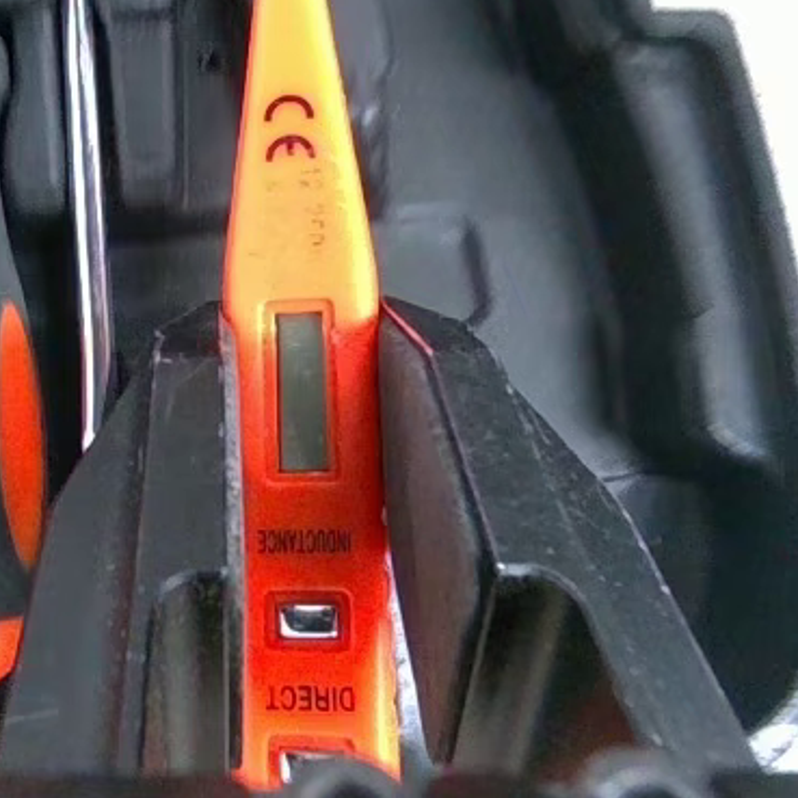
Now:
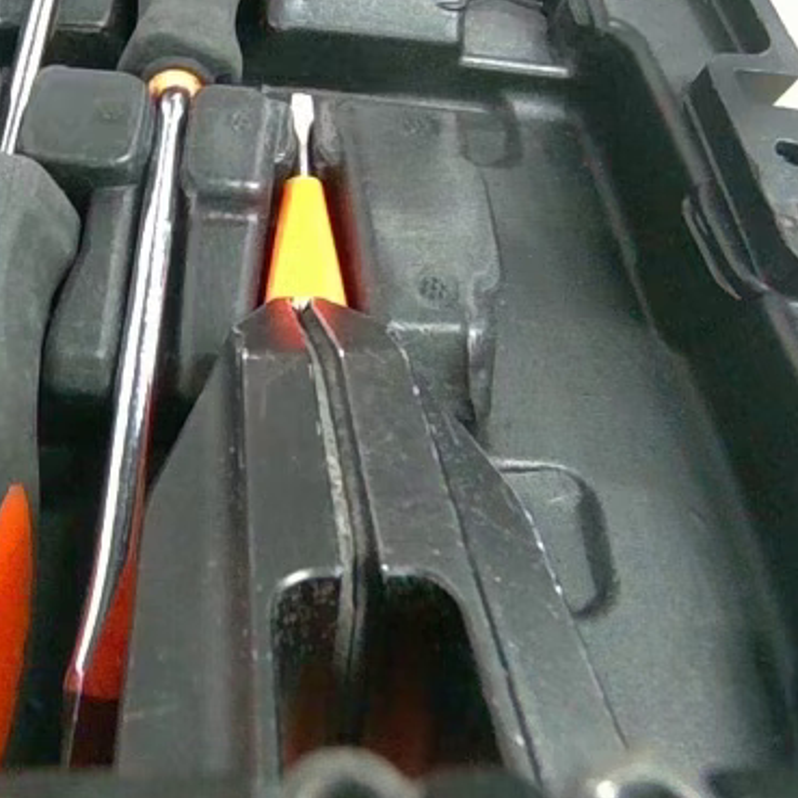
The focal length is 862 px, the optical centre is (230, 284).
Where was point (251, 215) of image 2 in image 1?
[165, 28]
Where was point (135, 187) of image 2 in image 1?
[51, 11]
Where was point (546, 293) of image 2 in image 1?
[432, 55]
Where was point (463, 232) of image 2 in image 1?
[355, 20]
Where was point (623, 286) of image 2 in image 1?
[500, 38]
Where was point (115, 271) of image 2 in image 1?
[49, 92]
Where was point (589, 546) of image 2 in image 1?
[469, 274]
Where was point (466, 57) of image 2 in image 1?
out of view
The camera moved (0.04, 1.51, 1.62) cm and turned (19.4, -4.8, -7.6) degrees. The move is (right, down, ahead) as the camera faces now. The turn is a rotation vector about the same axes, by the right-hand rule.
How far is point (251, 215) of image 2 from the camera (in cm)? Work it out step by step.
Same point in image 1: (165, 28)
Lens distortion: small
Corrected for the turn = (165, 28) rotated by (-19.4, 4.8, 7.6) degrees = (253, 325)
Disparity in y = 325 - 215 = 110 px
Pixels from centre = 325 - 284 = 41 px
Depth = (focal length * move down - pixels from centre * move ahead) / disparity = (862 * 1.51 - 41 * 1.62) / 110 = (1301.62 - 66.42) / 110 = 1235.2 / 110 = 11.2 cm
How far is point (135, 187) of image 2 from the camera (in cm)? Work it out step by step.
Same point in image 1: (51, 11)
Lens distortion: small
Corrected for the turn = (51, 11) rotated by (-19.4, 4.8, 7.6) degrees = (149, 297)
Disparity in y = 297 - 187 = 110 px
Pixels from centre = 297 - 284 = 13 px
Depth = (focal length * move down - pixels from centre * move ahead) / disparity = (862 * 1.51 - 13 * 1.62) / 110 = (1301.62 - 21.06) / 110 = 1280.56 / 110 = 11.6 cm
